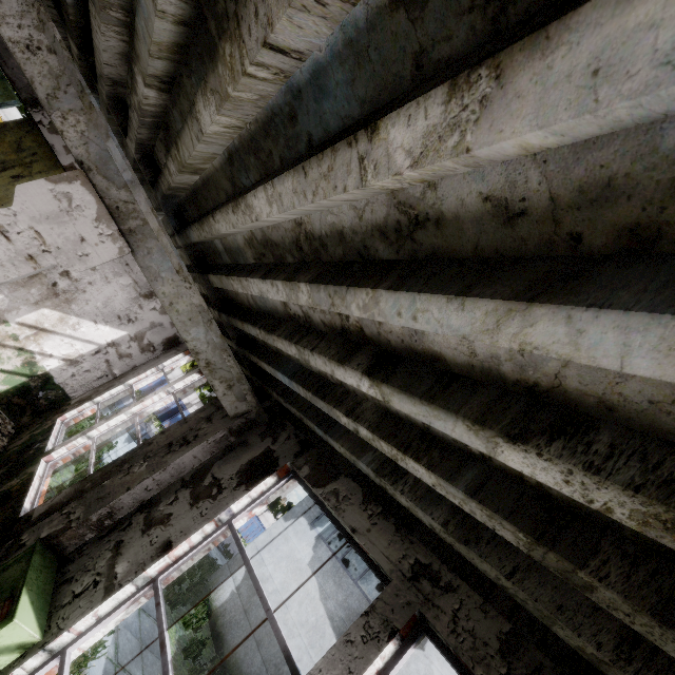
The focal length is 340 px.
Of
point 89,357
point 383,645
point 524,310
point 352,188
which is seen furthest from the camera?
point 89,357

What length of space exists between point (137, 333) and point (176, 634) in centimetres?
875

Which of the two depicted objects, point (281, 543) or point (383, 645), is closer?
point (383, 645)

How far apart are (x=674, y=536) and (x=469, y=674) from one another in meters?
1.76

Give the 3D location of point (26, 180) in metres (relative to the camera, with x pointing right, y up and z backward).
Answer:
(-7.05, 3.56, -7.66)

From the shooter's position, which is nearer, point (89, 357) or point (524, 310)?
point (524, 310)

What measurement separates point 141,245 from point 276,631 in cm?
372

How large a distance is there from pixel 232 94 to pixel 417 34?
0.92 meters

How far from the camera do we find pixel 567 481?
3.40 feet

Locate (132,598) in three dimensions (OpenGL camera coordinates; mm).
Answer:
(-1866, -2375, -3070)

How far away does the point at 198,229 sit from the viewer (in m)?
3.13

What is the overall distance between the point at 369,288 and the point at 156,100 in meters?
2.48

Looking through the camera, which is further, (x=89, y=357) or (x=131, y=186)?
(x=89, y=357)

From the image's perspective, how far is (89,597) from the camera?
309 centimetres

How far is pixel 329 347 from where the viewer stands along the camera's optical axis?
2217 millimetres

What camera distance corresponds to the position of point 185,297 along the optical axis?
12.8 ft

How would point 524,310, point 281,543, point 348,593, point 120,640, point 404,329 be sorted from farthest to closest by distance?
point 281,543 → point 348,593 → point 120,640 → point 404,329 → point 524,310

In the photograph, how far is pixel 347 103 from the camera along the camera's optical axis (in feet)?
3.94

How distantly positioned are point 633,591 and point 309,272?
183 cm

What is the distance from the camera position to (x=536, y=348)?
890mm

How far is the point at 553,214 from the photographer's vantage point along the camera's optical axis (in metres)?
0.85

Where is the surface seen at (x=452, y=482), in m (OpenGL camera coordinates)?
(0.57, -0.71, -1.66)

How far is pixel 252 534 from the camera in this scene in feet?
117
